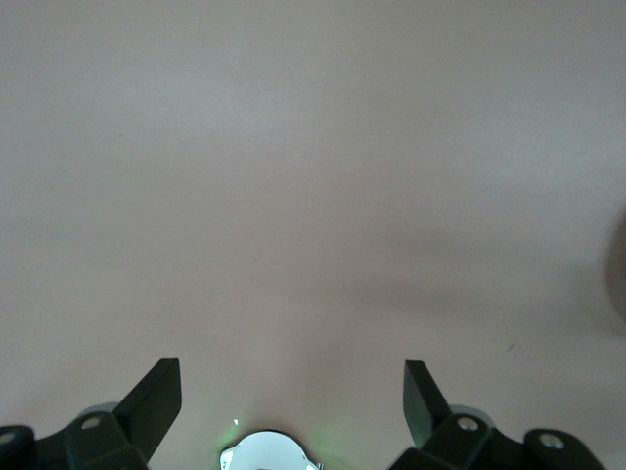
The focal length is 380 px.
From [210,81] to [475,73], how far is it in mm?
413

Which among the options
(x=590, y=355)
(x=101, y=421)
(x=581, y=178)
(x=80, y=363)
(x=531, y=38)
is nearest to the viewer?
(x=101, y=421)

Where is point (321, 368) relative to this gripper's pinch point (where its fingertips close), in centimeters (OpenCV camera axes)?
(2.0, 17.3, 52.4)

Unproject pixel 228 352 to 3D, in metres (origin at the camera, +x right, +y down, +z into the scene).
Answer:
(-0.160, 0.206, 0.691)

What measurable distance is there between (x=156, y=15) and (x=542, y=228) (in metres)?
0.702

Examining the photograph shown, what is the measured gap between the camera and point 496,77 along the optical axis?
1.892 feet

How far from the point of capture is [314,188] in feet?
2.048

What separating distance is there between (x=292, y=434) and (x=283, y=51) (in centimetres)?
67.5

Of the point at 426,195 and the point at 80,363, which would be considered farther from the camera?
the point at 80,363

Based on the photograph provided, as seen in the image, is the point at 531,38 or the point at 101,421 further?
the point at 531,38

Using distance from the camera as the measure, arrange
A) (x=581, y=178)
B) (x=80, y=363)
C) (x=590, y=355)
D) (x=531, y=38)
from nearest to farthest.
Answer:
(x=531, y=38)
(x=581, y=178)
(x=590, y=355)
(x=80, y=363)

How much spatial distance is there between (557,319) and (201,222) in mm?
632

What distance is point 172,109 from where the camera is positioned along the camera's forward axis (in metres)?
0.611

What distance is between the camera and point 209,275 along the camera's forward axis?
664 mm

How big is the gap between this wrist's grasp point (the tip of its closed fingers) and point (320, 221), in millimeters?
480

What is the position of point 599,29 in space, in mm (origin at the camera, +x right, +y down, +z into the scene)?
(417, -309, 557)

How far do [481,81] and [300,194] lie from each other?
0.330m

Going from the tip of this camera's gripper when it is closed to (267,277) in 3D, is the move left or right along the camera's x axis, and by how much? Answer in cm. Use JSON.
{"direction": "left", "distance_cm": 7.4}

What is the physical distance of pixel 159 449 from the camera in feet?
2.430

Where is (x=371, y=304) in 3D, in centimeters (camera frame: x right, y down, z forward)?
(9.6, 11.2, 65.9)

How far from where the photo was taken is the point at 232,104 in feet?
1.982

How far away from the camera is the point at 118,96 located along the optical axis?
61.1 cm

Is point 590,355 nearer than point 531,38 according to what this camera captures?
No

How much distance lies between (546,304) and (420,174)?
314mm

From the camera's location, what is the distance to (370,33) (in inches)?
22.55

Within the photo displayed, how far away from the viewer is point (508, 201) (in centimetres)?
61.3

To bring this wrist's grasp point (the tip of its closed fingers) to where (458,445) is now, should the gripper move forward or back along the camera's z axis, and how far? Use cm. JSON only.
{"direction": "back", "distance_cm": 6.8}
